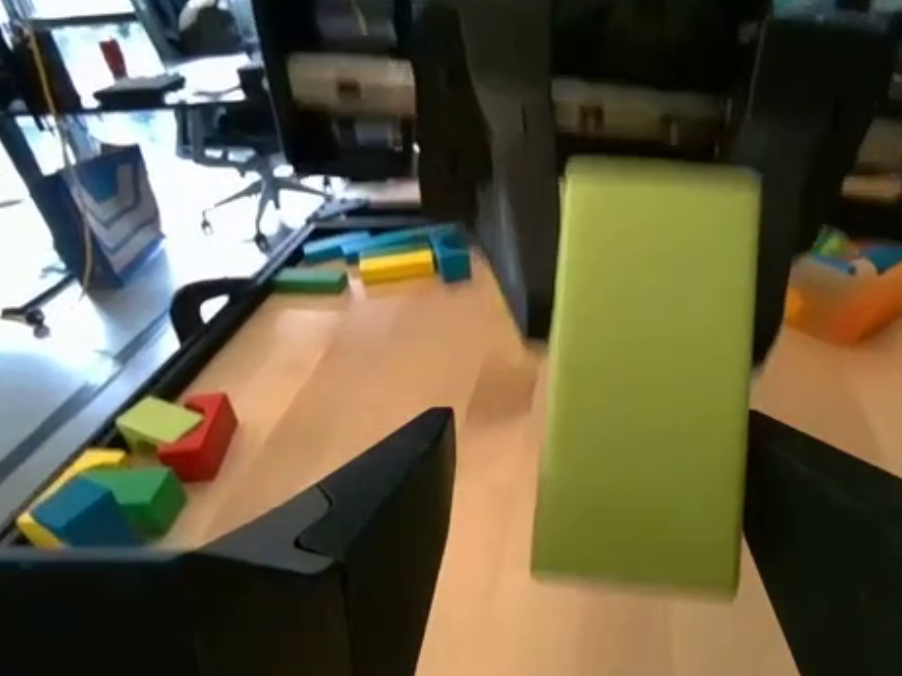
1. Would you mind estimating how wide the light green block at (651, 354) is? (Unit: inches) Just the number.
1.1
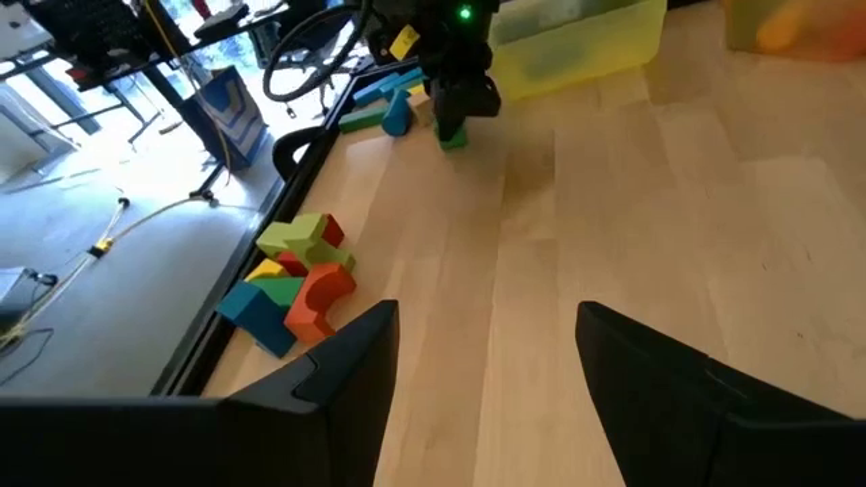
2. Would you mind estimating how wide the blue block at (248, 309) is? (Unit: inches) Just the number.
1.1
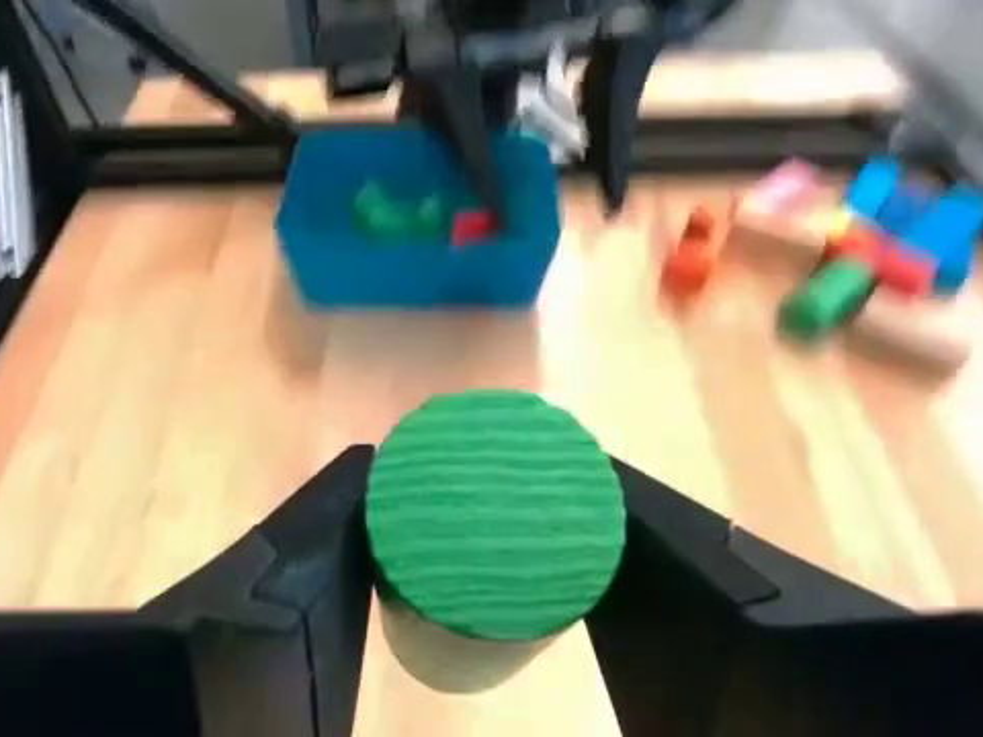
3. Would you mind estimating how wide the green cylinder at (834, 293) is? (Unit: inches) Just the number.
1.3
